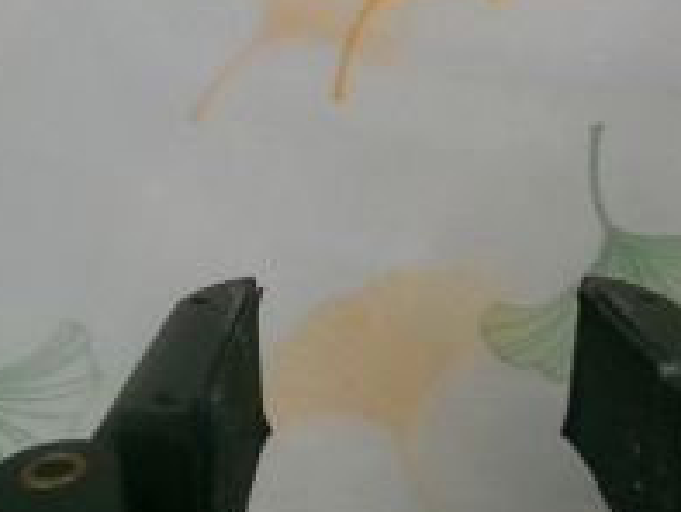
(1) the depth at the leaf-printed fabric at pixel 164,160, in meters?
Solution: Somewhere near 0.176 m.
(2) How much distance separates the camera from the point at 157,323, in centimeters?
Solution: Estimated at 15.5 cm.
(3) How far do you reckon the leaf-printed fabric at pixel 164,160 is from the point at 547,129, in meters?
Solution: roughly 0.086 m
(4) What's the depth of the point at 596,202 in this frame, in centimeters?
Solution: 15.1 cm from the camera.
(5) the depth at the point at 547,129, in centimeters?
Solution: Looks like 16.2 cm.
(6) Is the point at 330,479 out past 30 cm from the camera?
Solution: no
